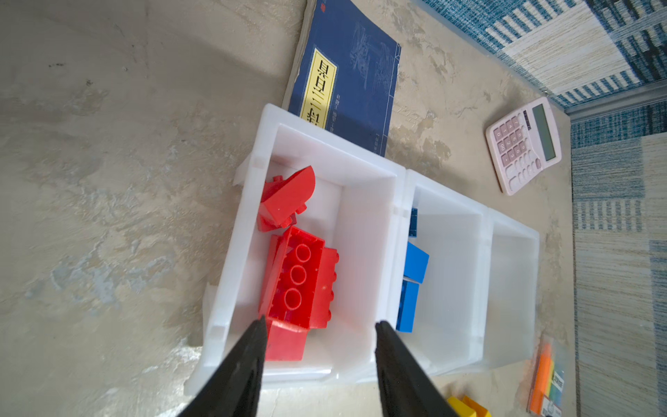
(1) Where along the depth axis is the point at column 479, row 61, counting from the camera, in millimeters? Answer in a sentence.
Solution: The depth of the point at column 479, row 61 is 394 mm.
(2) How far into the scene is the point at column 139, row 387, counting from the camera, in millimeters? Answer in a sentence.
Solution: The point at column 139, row 387 sits 169 mm from the camera.
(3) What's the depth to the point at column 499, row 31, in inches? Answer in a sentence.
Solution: Seen from the camera, the point at column 499, row 31 lies at a depth of 15.9 in.
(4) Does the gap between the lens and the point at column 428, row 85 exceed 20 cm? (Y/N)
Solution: Y
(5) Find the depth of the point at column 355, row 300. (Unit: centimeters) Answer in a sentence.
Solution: The estimated depth of the point at column 355, row 300 from the camera is 19.2 cm.
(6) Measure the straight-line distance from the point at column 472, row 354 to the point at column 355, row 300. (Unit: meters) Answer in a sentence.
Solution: The point at column 355, row 300 lies at a distance from the point at column 472, row 354 of about 0.133 m.
